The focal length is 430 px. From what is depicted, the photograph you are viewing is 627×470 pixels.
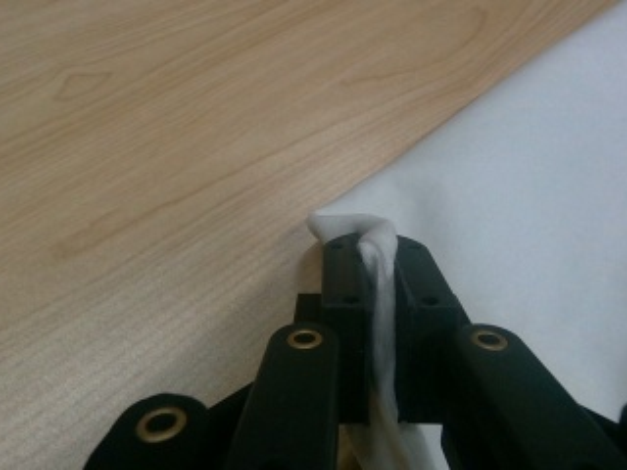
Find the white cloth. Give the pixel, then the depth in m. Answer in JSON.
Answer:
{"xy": [600, 196], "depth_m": 0.145}

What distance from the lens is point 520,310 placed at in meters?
0.106

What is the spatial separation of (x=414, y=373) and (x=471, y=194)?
0.073 meters

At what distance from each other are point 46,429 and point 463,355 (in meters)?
0.095

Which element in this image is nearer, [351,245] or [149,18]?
[351,245]

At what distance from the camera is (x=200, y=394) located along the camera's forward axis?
0.349 ft

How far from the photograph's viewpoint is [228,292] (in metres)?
0.121

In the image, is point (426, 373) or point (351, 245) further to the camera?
point (351, 245)

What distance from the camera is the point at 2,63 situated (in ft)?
0.512

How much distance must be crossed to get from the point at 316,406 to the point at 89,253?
3.69 inches

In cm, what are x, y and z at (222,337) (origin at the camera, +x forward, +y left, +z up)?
(11.4, 2.4, -2.7)

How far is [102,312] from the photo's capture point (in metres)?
0.114

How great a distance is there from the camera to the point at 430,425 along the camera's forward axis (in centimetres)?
8.4

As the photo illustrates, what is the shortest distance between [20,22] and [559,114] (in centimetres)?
21.5

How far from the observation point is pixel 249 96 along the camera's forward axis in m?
0.161

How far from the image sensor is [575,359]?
0.325ft

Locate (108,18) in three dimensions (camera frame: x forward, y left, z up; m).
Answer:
(0.175, 0.083, 0.088)

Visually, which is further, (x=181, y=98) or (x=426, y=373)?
(x=181, y=98)
